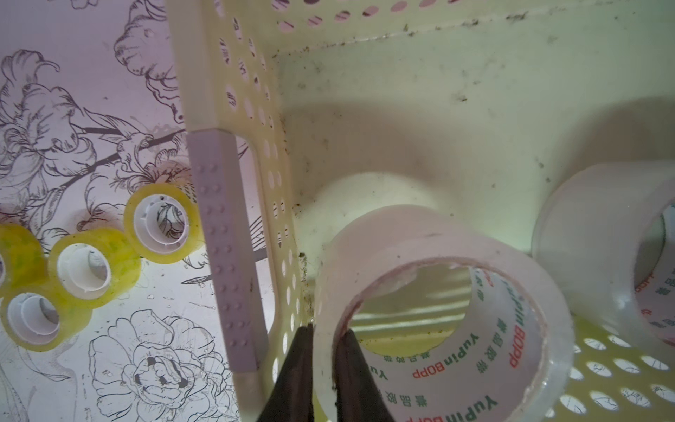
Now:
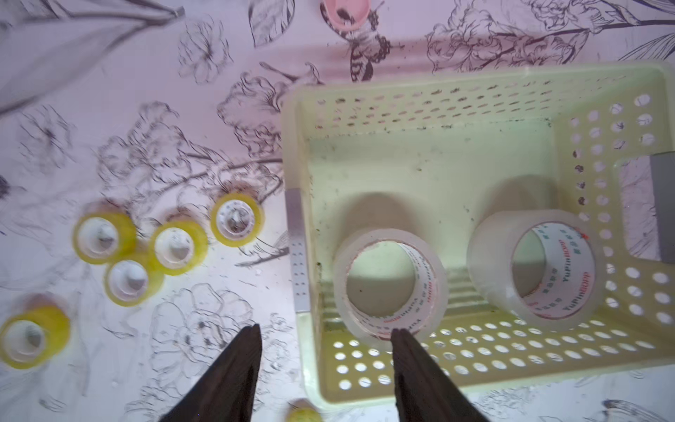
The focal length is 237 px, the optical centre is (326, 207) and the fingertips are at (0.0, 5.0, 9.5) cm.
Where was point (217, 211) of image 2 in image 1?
[133, 213]
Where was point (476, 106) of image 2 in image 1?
out of view
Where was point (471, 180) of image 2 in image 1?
[550, 112]
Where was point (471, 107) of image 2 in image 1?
out of view
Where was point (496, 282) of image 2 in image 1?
[594, 285]
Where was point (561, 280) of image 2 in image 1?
out of view
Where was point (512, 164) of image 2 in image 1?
[630, 78]
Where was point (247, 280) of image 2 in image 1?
[202, 302]
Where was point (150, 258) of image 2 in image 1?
[56, 287]
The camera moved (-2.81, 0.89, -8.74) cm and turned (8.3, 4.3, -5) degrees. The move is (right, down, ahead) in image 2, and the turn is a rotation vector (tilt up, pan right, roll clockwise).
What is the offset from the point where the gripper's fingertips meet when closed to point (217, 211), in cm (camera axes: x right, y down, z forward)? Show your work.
Same point in image 1: (133, 213)
Lens distortion: small
Corrected for the turn = (133, 213) rotated by (-8.3, -4.3, 5) degrees = (98, 230)
Parallax in x = 98 - 217 = -119 px
Pixels from centre = 98 - 326 = -228 px
Depth = (focal length · move right - pixels from centre · move ahead) / parallax = (237 · (-2.81) - (-228) · (-8.74)) / (-119) = (-665.97 - 1992.72) / (-119) = -2658.69 / (-119) = 22.3 cm
Right of the camera = (x - centre x) · depth / focal length = (217 - 326) · 22.3 / 237 = -10.3 cm
Down from the camera = (y - centre y) · depth / focal length = (211 - 207) · 22.3 / 237 = 0.4 cm
Offset = (right, down, depth) - fingertips = (-10.3, 0.4, 22.3) - (0.0, 5.0, 9.5) = (-10.3, -4.6, 12.8) cm
Would the fingertips close on that exact spot? no
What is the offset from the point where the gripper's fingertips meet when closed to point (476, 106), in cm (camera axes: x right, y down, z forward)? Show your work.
Same point in image 1: out of view, so can't triangulate
Estimated depth ≈ 21.3 cm
Right of the camera ≈ 13.6 cm
Down from the camera ≈ -8.5 cm
Offset = (right, down, depth) - fingertips = (13.6, -8.5, 21.3) - (0.0, 5.0, 9.5) = (13.6, -13.5, 11.8) cm
Would the fingertips close on that exact spot? no
